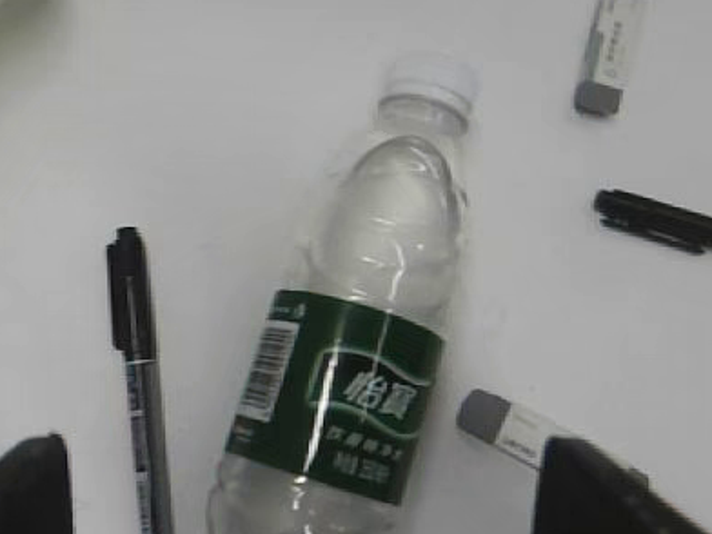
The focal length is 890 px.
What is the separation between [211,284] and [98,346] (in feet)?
0.150

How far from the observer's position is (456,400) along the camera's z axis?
0.322 metres

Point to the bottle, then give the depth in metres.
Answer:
(362, 351), 0.265 metres

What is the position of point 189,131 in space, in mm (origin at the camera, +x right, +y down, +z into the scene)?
(-63, -51, 334)

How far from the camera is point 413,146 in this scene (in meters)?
0.292

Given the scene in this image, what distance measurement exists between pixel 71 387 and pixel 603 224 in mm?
202

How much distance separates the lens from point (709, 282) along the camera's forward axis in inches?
13.38

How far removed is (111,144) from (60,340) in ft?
0.249

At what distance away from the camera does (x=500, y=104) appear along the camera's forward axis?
34.8 cm

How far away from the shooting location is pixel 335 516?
0.853 ft

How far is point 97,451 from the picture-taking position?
0.305m

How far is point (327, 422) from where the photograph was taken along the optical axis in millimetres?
259

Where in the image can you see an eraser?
(514,427)

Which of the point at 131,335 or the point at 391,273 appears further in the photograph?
the point at 131,335

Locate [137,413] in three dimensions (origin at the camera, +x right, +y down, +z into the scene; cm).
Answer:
(-7.5, 5.0, 30.1)

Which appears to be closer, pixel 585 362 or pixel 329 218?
pixel 329 218

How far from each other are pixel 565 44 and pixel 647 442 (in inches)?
5.99

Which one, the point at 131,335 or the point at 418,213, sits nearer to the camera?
the point at 418,213

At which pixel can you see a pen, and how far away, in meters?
[138,424], 0.300 meters

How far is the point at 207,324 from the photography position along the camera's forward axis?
31.8 centimetres
